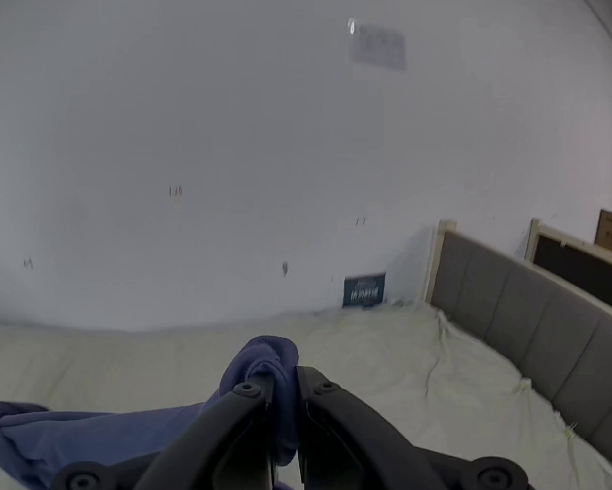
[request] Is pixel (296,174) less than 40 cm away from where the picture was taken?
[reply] no
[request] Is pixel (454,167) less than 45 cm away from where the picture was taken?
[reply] no
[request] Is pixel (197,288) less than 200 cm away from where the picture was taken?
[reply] yes
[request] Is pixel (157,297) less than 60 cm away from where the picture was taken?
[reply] no
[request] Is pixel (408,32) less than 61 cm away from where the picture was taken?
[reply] no
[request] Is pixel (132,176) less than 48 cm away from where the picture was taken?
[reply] no
